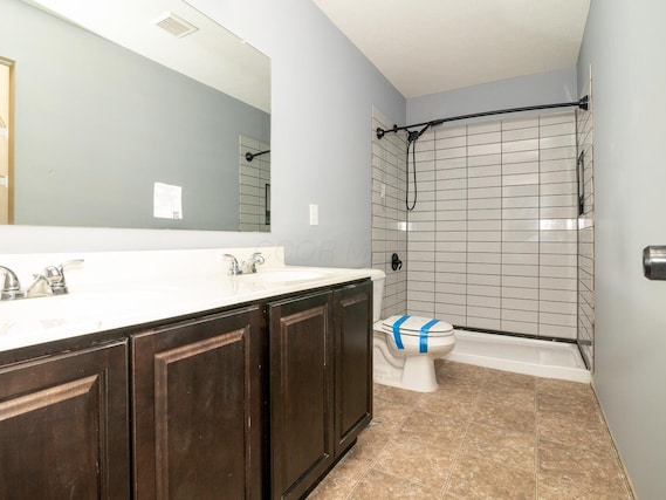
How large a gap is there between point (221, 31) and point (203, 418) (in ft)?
4.95

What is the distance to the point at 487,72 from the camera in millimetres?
2969

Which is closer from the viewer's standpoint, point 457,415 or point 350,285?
point 350,285

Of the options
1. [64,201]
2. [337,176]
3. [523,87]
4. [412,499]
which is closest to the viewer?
[64,201]

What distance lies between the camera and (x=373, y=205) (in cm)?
285

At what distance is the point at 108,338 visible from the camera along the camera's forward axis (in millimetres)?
662

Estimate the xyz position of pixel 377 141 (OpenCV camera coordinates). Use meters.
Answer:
(0.36, -0.89, 2.90)

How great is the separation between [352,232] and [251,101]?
1.16 meters

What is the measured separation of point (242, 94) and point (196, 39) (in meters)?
0.28

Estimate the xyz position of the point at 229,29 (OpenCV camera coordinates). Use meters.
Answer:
(-0.45, -0.96, 1.55)

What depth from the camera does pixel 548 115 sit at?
2.97 meters

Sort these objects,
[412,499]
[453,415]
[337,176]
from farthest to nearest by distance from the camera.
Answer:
[337,176], [453,415], [412,499]

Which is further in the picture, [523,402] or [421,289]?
[421,289]

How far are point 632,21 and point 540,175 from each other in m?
1.88

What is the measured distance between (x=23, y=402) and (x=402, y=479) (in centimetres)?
133

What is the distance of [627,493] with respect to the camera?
1325 mm

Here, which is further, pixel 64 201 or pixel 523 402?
pixel 523 402

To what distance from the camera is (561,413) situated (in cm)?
194

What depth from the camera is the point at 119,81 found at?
46.9 inches

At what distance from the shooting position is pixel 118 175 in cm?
119

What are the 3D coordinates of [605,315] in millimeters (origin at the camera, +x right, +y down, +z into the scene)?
(1385, 333, 1828)

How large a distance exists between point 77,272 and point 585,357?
2990 millimetres

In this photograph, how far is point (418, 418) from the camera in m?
1.90
